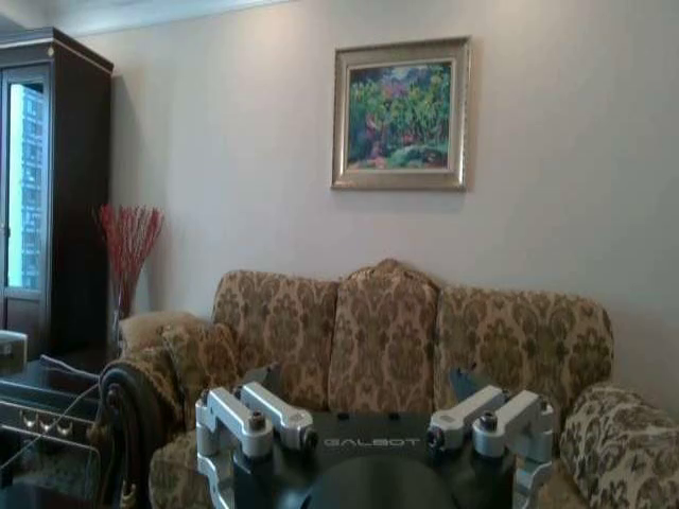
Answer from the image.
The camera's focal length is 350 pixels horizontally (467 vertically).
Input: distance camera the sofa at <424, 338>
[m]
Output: 1.74
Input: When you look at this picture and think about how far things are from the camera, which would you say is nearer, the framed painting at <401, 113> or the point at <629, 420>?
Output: point at <629, 420>
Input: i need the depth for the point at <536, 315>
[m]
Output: 1.60
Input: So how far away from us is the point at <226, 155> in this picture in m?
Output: 2.41
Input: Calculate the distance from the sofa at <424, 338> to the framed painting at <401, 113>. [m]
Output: 1.02
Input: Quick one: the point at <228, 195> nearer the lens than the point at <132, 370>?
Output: No.
